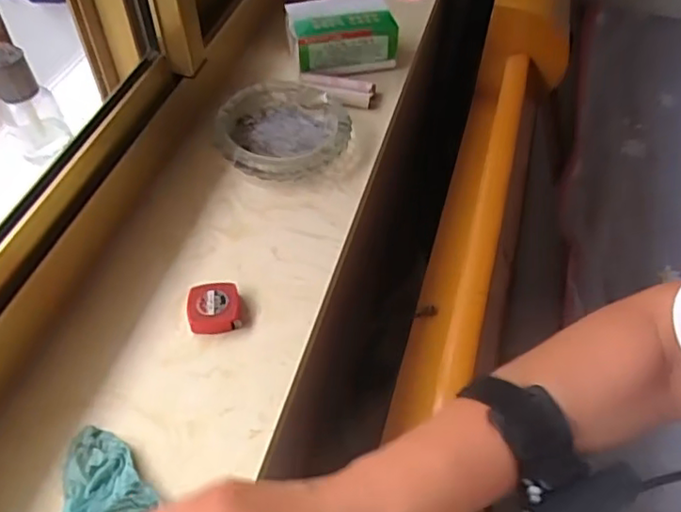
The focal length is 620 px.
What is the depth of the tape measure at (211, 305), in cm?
55.8
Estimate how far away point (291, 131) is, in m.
0.69
